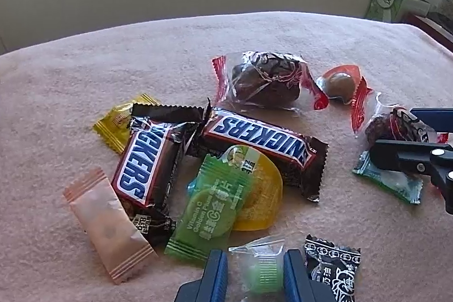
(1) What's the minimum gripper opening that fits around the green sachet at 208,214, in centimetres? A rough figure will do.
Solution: 2
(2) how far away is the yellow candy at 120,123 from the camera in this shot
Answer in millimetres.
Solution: 155
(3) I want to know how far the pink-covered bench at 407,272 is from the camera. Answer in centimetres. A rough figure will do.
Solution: 14
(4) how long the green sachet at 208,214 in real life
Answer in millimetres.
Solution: 45
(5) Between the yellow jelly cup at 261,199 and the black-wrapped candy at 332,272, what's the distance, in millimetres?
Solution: 46
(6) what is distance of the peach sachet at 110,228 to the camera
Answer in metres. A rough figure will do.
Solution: 0.11
